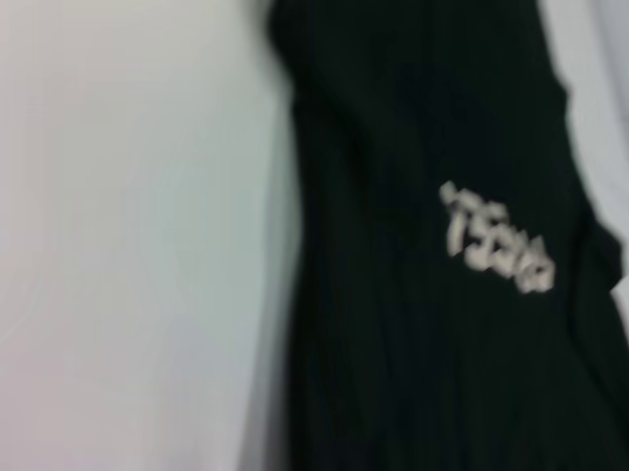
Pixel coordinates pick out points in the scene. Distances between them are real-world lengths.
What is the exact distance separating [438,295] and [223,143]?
15.3 centimetres

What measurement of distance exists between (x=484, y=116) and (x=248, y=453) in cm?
34.1

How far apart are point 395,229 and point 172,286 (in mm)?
141

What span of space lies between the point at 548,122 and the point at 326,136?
39.5cm

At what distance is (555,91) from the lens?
0.64 meters

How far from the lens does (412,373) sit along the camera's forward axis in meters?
0.28

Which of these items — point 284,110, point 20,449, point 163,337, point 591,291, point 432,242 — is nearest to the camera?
point 20,449

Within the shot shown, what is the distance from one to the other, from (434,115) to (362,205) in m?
0.14

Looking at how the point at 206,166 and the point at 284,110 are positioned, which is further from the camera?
the point at 284,110

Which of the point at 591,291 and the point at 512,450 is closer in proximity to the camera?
the point at 512,450

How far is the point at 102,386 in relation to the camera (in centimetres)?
16.6

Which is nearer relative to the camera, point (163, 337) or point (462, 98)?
point (163, 337)

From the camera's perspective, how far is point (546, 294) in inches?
18.26

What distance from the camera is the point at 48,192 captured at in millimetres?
168

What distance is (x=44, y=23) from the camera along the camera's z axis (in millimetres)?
181

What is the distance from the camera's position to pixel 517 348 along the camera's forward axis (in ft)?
1.29

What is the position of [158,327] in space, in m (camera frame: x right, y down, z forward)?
(-0.046, 0.027, 0.185)

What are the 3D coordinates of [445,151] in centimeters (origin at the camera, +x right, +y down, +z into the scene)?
(8.8, -5.6, 38.5)

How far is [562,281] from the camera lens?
503 mm

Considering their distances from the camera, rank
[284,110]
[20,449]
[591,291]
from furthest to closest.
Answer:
[591,291] > [284,110] > [20,449]

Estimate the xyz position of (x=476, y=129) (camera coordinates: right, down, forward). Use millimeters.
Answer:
(122, -80, 436)

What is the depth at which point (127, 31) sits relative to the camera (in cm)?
20.6

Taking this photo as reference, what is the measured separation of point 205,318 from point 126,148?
0.201 feet
